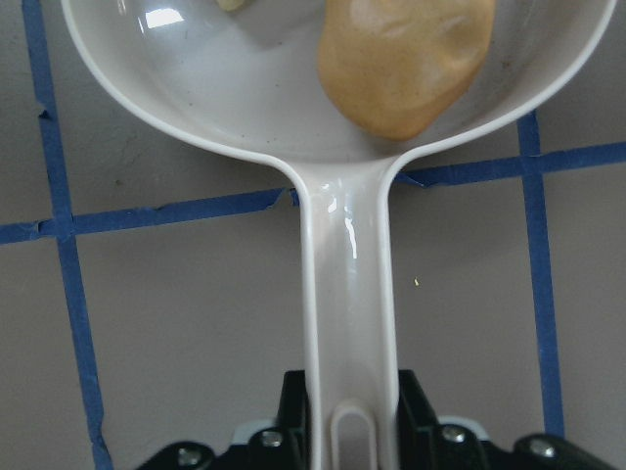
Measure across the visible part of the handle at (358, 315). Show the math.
Actual size: about 2.6 cm
Edge pixels: (305, 319), (392, 314)
Apparent size = sqrt((392 - 305)^2 + (319 - 314)^2) = 87 px
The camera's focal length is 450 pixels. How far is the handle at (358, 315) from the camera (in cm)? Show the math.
Distance from the camera = focal length * actual size / apparent size = 450 * 2.6 / 87 = 13.4 cm
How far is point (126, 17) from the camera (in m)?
0.210
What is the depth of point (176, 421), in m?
0.241
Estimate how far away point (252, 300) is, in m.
0.235
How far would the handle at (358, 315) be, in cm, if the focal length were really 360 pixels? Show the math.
Distance from the camera = focal length * actual size / apparent size = 360 * 2.6 / 87 = 10.8 cm
